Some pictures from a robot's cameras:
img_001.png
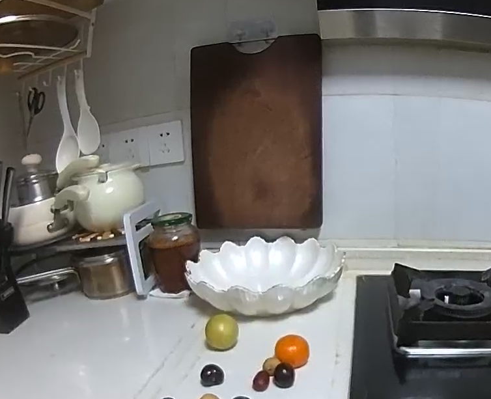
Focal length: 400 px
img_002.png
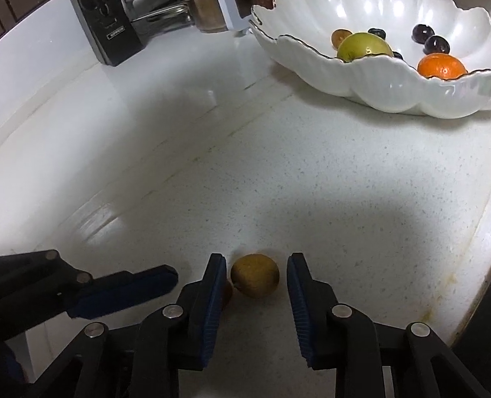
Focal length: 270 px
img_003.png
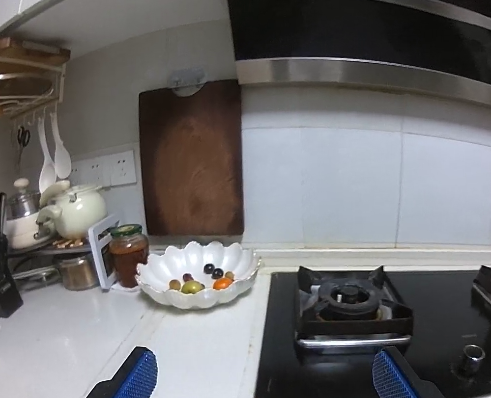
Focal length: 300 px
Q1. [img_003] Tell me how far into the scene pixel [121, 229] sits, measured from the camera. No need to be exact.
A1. 28 inches

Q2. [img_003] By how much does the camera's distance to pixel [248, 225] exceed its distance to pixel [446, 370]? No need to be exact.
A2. 18 inches

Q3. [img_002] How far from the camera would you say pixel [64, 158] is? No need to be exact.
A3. 11 inches

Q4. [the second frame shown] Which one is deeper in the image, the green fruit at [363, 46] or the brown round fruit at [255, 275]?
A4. The green fruit

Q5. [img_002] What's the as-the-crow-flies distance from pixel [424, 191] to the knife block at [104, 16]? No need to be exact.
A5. 24 inches

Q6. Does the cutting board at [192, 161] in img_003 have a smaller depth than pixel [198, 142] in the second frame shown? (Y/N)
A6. N

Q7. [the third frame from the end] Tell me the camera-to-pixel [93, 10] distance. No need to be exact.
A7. 31 inches

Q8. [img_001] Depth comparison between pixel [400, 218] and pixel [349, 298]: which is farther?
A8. Pixel [400, 218]

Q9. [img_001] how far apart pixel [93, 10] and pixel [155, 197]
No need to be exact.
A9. 18 inches

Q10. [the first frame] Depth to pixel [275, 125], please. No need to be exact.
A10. 31 inches

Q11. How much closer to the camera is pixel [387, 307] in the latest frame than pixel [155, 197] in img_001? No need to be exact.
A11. 18 inches

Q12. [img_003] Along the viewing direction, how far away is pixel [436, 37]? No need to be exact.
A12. 20 inches

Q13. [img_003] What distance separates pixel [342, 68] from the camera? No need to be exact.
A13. 23 inches

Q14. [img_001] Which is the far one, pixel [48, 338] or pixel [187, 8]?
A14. Pixel [187, 8]

